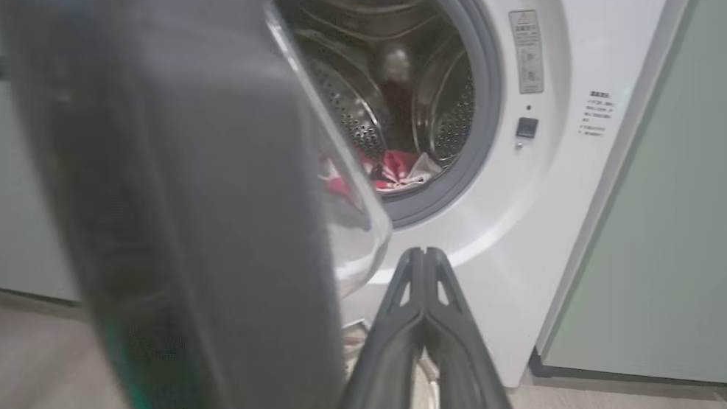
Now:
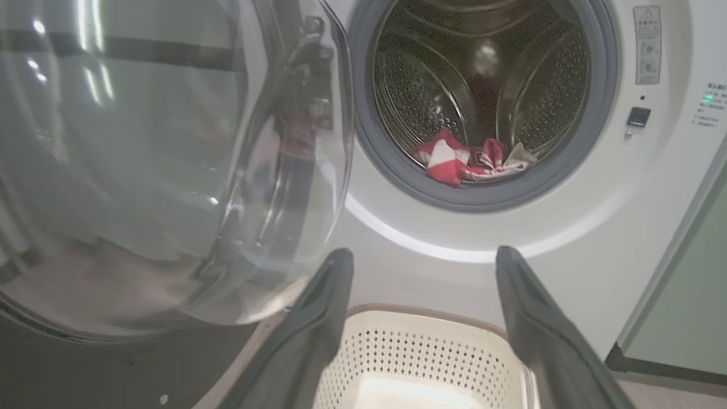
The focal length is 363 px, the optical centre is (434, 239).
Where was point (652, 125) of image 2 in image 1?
[542, 136]
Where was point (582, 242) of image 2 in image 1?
[485, 256]
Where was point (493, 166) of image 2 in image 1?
[395, 179]
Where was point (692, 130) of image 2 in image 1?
[579, 139]
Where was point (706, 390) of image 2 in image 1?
[628, 388]
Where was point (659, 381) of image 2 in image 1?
[583, 383]
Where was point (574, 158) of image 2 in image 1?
[468, 170]
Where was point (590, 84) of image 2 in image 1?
[475, 93]
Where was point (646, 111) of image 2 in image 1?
[533, 121]
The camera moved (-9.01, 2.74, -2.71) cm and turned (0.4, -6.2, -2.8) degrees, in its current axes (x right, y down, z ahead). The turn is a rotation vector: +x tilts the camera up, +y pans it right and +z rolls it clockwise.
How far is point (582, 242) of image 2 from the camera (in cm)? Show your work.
In image 1: (485, 256)
Lens distortion: small
With the camera's turn undone = (485, 256) rotated by (-0.4, 6.2, 2.8) degrees = (525, 262)
Disparity in x = 525 - 582 = -57 px
Pixels from centre = 525 - 434 = 91 px
Depth = (focal length * move right - pixels from centre * move ahead) / disparity = (363 * (-9.01) - 91 * (-2.71)) / (-57) = (-3270.63 - (-246.61)) / (-57) = -3024.02 / (-57) = 53.1 cm
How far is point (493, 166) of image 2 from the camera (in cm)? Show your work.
In image 1: (395, 179)
Lens distortion: small
With the camera's turn undone = (395, 179) rotated by (-0.4, 6.2, 2.8) degrees = (437, 181)
Disparity in x = 437 - 493 = -56 px
Pixels from centre = 437 - 434 = 3 px
Depth = (focal length * move right - pixels from centre * move ahead) / disparity = (363 * (-9.01) - 3 * (-2.71)) / (-56) = (-3270.63 - (-8.13)) / (-56) = -3262.5 / (-56) = 58.3 cm
